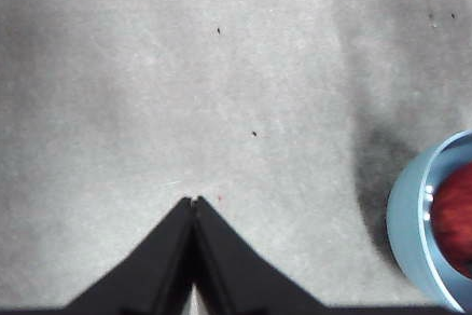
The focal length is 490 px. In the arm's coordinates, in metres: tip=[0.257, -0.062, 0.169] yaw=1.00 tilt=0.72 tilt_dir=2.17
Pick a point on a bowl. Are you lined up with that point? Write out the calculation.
Bowl: at (419, 258)
Spot straight below the gripper: (100, 249)
Offset right in the image ≈ 0.176 m
Offset up in the image ≈ -0.005 m
Image right, in the arm's axes = (cos(yaw), sin(yaw)) = (cos(1.00), sin(1.00)) = (0.540, 0.841)
Image up, in the arm's axes = (-sin(yaw), cos(yaw)) = (-0.841, 0.540)
Move = offset right × image right + offset up × image up = 0.176 × (0.540, 0.841) + (-0.005) × (-0.841, 0.540) = (0.099, 0.145) m
New position = tip + move = (0.257, -0.062) + (0.099, 0.145) = (0.356, 0.083) m
Distance to move = √(0.099² + 0.145²) = 0.176 m
Lined up (within 0.02 m)? 0.176 ≥ 0.02, so no
